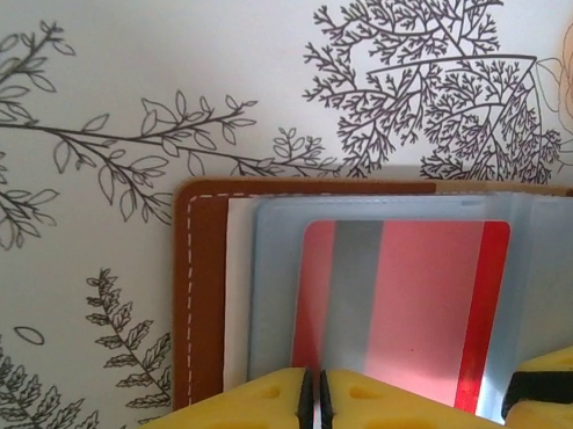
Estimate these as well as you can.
**Please report the distance between the lens and the card holder at (201,293). Answer in a sentence.**
The distance between the camera and the card holder at (201,293) comes out to 0.084 m.

**How far is the flowered worktop at (106,60) from where the picture was taken? Answer in a sentence.**
From where the picture was taken, the flowered worktop at (106,60) is about 0.074 m away.

**Determine whether the surface at (49,241) is positioned farther from the camera than the red card at (407,304). Answer yes or no.**
No

**depth of the surface at (12,416)
Answer in a sentence.**
Measured from the camera, the surface at (12,416) is 0.080 m away.

**Camera-to-surface at (244,422) range? Answer in a sentence.**
The estimated depth of the surface at (244,422) from the camera is 0.069 m.

**how far is it the card holder at (201,293) to the flowered worktop at (106,60)
Answer in a sentence.**
The estimated distance from the flowered worktop at (106,60) to the card holder at (201,293) is 0.043 m.

